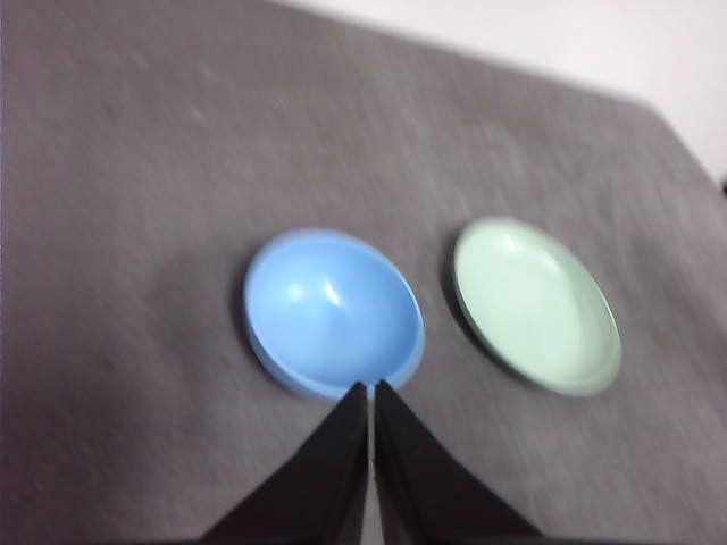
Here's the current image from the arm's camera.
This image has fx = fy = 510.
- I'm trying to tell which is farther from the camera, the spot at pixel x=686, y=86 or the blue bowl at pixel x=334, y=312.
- The spot at pixel x=686, y=86 is the more distant one.
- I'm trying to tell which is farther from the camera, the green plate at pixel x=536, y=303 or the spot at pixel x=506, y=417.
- The green plate at pixel x=536, y=303 is the more distant one.
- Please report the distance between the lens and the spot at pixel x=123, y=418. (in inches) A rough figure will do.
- That's 13 in.
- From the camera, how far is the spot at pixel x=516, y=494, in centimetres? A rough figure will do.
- 42 cm from the camera.
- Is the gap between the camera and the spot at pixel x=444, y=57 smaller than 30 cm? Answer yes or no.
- no
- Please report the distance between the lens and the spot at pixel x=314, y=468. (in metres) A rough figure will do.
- About 0.08 m from the camera.
